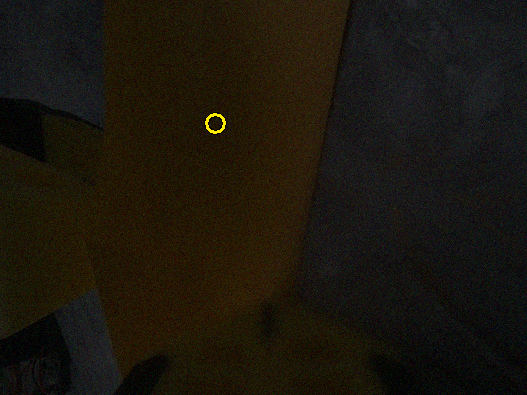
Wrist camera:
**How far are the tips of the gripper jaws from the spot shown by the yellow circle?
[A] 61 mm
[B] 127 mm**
A

